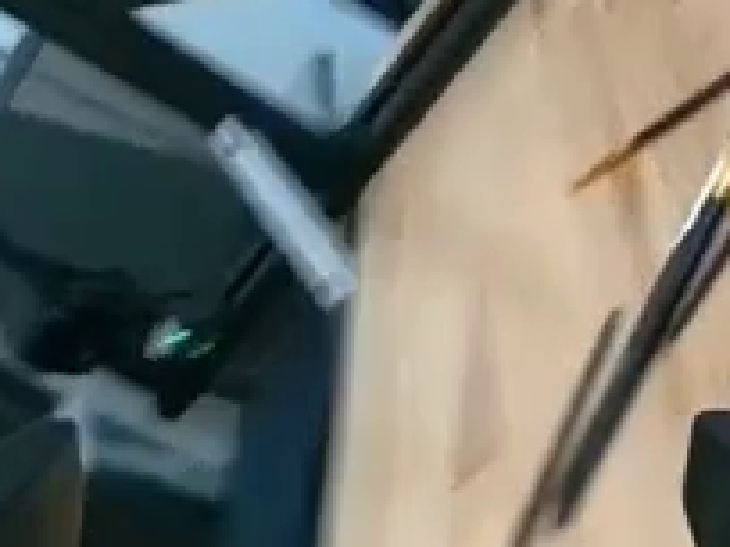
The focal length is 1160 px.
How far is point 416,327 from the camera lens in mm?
608

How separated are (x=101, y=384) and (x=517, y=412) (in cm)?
53.4

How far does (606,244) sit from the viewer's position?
47.4 centimetres

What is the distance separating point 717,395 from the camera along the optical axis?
0.365 m

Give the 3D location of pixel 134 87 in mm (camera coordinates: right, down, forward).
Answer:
(-156, -125, 770)

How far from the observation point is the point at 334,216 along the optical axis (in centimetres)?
82.5

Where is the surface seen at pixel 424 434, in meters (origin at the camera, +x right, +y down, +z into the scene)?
(0.026, 0.073, 0.536)

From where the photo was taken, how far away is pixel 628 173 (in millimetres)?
485

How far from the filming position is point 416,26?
82.3 centimetres

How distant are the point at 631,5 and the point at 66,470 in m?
0.514

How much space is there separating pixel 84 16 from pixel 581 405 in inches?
18.16

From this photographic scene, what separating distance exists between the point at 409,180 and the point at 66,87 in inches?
52.25

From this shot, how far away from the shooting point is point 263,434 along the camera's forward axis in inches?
66.76

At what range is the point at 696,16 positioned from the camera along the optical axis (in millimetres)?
505

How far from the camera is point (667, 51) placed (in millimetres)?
511

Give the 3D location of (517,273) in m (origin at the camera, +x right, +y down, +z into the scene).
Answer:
(0.068, 0.000, 0.531)
